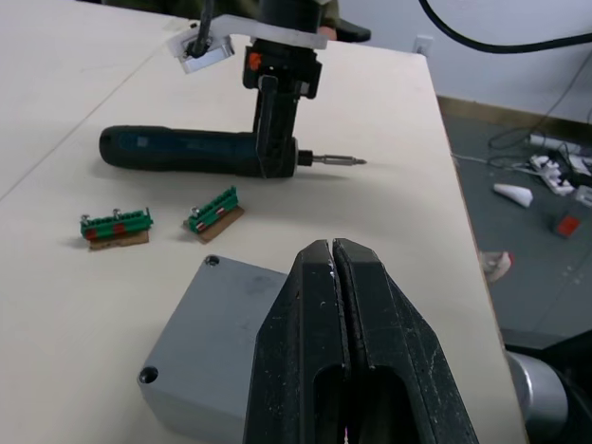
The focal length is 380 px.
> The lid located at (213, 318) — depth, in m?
Its depth is about 0.181 m.
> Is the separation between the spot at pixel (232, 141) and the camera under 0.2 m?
no
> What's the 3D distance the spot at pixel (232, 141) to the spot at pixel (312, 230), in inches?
Roughly 4.1 in.
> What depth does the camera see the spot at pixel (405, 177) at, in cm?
That's 37.1 cm.
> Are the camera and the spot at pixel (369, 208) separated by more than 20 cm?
yes
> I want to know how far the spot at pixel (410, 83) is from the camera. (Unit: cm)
Roughly 53.6 cm from the viewpoint.
